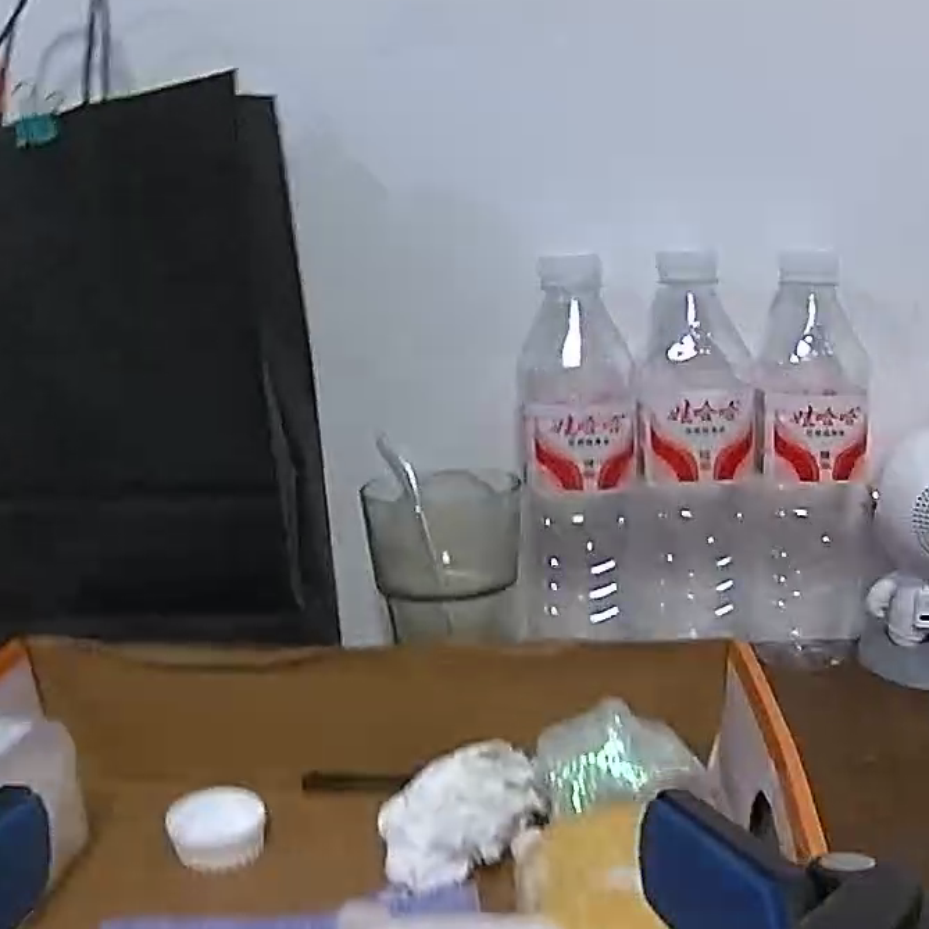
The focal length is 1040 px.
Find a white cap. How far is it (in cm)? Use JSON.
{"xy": [217, 829], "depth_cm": 40.7}
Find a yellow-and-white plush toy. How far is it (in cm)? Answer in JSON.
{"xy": [610, 892], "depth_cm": 28.1}
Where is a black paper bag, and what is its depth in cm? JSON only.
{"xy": [68, 392], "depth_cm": 50.3}
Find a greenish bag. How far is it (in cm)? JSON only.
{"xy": [603, 753], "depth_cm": 37.4}
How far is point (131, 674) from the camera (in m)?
0.463
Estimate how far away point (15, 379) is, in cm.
50.7
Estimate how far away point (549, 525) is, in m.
0.545
